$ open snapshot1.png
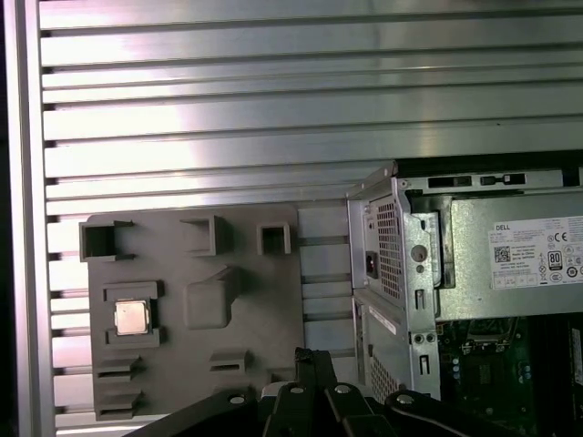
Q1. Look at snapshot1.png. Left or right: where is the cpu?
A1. left

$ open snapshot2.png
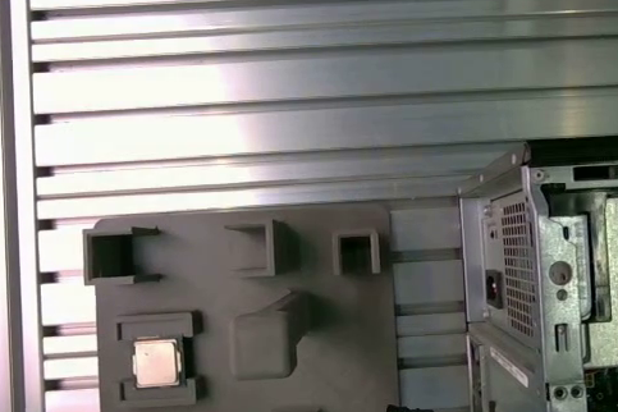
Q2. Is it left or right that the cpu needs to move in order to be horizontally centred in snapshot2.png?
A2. right

